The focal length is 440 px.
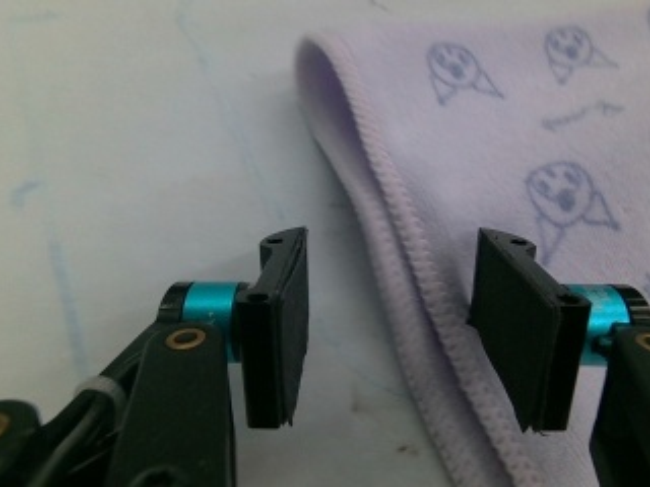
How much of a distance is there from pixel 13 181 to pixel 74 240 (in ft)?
0.08

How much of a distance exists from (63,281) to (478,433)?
9.9cm

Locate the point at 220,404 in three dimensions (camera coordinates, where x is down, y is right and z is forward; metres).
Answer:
(0.021, -0.013, 0.057)

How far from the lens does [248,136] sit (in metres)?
0.13

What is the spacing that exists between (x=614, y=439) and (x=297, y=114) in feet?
0.38

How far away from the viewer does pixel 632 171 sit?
0.12m

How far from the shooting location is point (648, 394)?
2.19 inches

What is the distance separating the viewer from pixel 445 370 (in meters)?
0.09

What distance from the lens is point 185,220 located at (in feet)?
0.39

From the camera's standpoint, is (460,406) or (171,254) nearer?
(460,406)

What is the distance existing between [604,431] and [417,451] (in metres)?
0.04

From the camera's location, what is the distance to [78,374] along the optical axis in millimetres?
99

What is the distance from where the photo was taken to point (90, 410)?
0.06 meters

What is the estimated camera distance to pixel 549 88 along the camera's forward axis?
0.448ft

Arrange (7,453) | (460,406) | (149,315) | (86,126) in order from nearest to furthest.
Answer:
1. (7,453)
2. (460,406)
3. (149,315)
4. (86,126)

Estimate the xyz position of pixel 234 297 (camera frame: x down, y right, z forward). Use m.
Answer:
(0.009, -0.016, 0.079)

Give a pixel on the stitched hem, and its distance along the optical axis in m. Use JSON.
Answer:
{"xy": [407, 305], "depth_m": 0.091}

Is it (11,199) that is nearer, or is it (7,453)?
(7,453)
